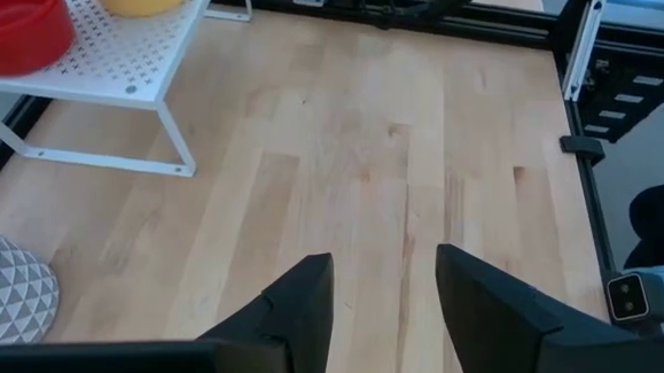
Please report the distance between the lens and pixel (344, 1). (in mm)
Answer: Roughly 610 millimeters
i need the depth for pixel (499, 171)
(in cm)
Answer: Roughly 48.1 centimeters
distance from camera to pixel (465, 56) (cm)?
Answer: Roughly 59.2 centimeters
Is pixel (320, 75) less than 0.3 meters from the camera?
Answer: Nope
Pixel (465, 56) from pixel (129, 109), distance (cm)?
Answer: Roughly 50.5 centimeters
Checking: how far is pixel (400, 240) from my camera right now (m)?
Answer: Roughly 0.426 meters
